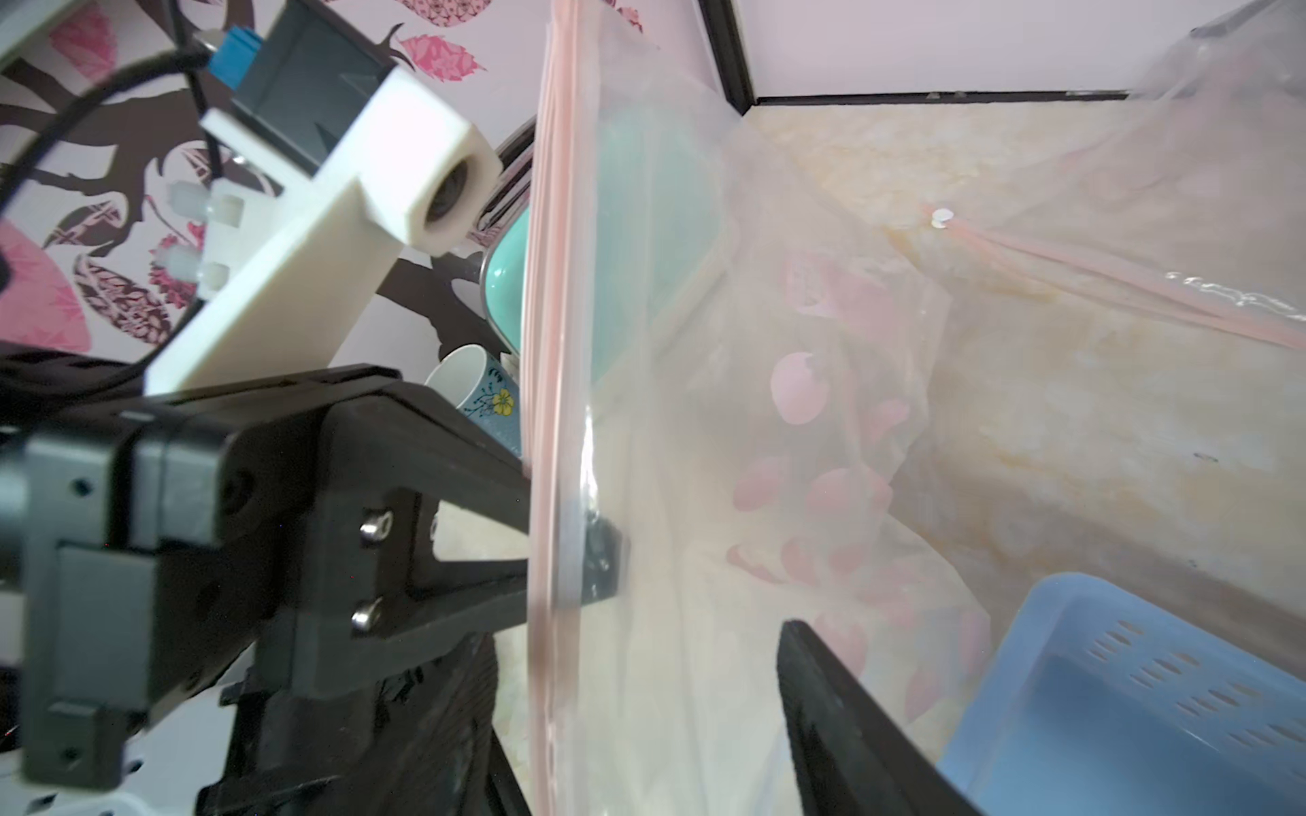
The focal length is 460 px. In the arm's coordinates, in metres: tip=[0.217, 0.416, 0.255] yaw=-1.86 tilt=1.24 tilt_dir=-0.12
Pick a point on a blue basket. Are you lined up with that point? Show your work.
Blue basket: pixel (1122, 715)
Spot straight below the gripper: (831, 768)
Offset right in the image ≈ 0.136 m
Offset up in the image ≈ 0.014 m
Image right, in the arm's axes = (cos(yaw), sin(yaw)) = (cos(-1.86), sin(-1.86)) = (-0.285, -0.958)
Image up, in the arm's axes = (-sin(yaw), cos(yaw)) = (0.958, -0.285)
Move = offset right · image right + offset up · image up = 0.136 · (-0.285, -0.958) + 0.014 · (0.958, -0.285) = (-0.025, -0.134) m
Goal = tip + move = (0.217, 0.416) + (-0.025, -0.134) = (0.192, 0.282) m
Length of the move = √((-0.025)² + (-0.134)²) = 0.136 m
Lined up (within 0.02 m)? 0.136 ≥ 0.02, so no
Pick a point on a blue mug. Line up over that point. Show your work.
Blue mug: pixel (469, 378)
Spot straight below the gripper: (831, 768)
Offset right in the image ≈ -0.252 m
Offset up in the image ≈ 0.288 m
Image right, in the arm's axes = (cos(yaw), sin(yaw)) = (cos(-1.86), sin(-1.86)) = (-0.285, -0.958)
Image up, in the arm's axes = (-sin(yaw), cos(yaw)) = (0.958, -0.285)
Move = offset right · image right + offset up · image up = -0.252 · (-0.285, -0.958) + 0.288 · (0.958, -0.285) = (0.348, 0.159) m
Goal = tip + move = (0.217, 0.416) + (0.348, 0.159) = (0.565, 0.575) m
Length of the move = √(0.348² + 0.159²) = 0.383 m
Lined up already (within 0.02 m)? 0.383 ≥ 0.02, so no
